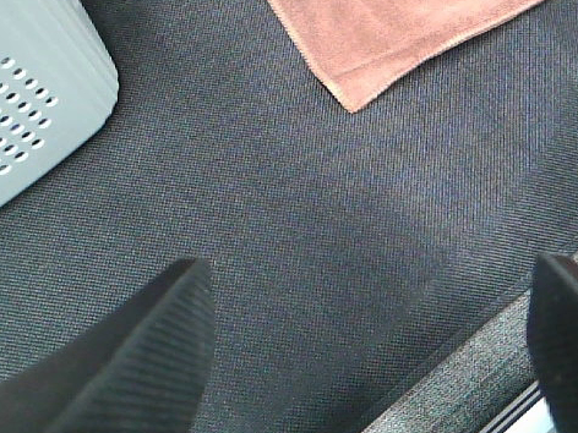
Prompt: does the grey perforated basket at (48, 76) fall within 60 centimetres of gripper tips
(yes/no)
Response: yes

